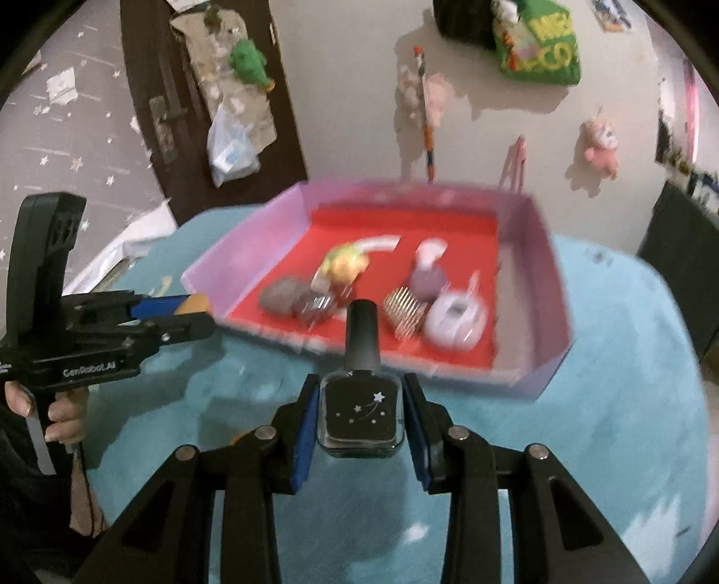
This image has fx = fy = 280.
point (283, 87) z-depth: 97.2 centimeters.
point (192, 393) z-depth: 21.4 centimeters.
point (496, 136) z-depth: 85.9 centimeters.
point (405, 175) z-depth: 117.2 centimeters.
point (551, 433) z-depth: 14.2 centimeters.
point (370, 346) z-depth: 12.5 centimeters.
